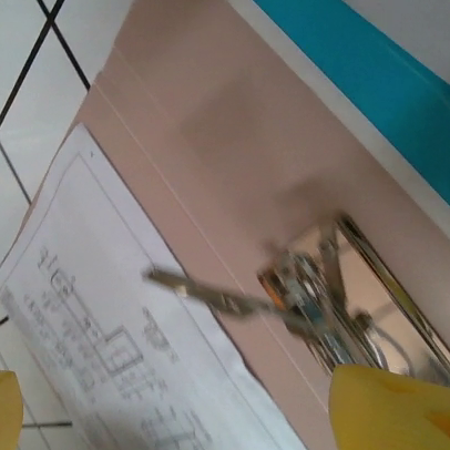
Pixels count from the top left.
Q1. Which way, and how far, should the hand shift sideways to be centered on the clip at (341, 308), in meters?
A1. Close to 0.056 m right.

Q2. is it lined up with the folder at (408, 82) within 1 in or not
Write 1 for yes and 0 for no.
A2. 0

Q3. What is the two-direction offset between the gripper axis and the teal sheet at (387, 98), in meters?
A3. You'd move 0.056 m right and 0.053 m up.

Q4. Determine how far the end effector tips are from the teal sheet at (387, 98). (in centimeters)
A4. 9.1 cm in a straight line.

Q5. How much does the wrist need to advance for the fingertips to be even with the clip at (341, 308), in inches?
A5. Still 1.9 in.

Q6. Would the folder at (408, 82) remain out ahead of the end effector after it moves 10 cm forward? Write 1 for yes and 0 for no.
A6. 0

